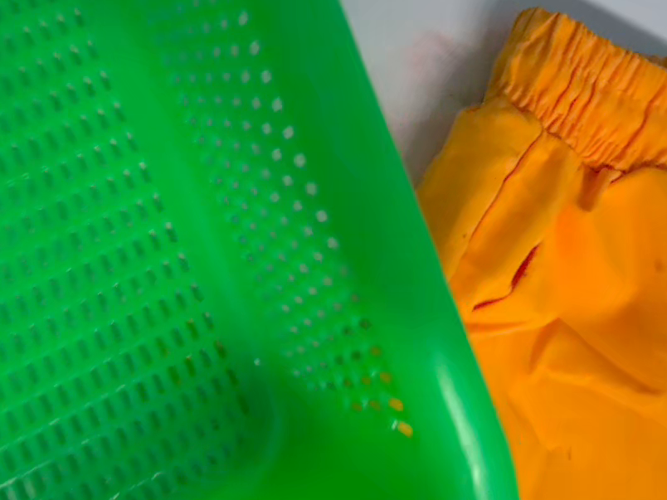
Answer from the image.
Between pixel (387, 339) and pixel (482, 280), the one closer to the camera is pixel (387, 339).
The segment joining pixel (385, 64) and pixel (84, 315) has a length of 158 mm.
The real-world distance between pixel (328, 347) and pixel (406, 219) is approximately 57 mm.
The distance from pixel (482, 280) to pixel (387, 339) is 99 mm.
Of pixel (328, 347) and pixel (406, 219), the one sitting further away is pixel (328, 347).
The depth gap between pixel (452, 403) and the farther pixel (84, 315) is 60 mm.
From the lens, pixel (385, 64) is about 244 mm away.
